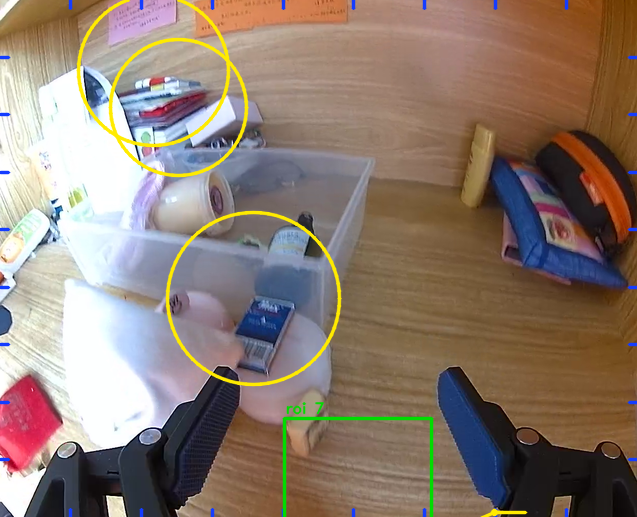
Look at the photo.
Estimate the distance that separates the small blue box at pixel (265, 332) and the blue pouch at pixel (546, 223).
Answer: Approx. 24.1 centimetres.
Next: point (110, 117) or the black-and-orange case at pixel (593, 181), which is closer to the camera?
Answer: The black-and-orange case at pixel (593, 181).
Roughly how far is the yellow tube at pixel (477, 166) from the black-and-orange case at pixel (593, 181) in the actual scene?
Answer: Approx. 14.1 centimetres.
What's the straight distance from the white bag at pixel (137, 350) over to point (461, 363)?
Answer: Approx. 19.5 centimetres.
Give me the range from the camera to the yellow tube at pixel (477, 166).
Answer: Approx. 32.0 centimetres.
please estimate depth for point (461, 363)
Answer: Approx. 19.0 centimetres.
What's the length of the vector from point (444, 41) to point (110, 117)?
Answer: Approx. 40.0 centimetres.
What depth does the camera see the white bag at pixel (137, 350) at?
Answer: Approx. 12.4 centimetres.
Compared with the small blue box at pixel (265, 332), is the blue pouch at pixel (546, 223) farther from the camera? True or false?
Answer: True.
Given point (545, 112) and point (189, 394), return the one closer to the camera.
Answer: Point (189, 394).
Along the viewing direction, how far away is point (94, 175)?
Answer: Approx. 36.1 centimetres.
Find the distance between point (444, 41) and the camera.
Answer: Approx. 28.5 centimetres.
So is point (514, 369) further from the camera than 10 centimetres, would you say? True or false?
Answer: True.
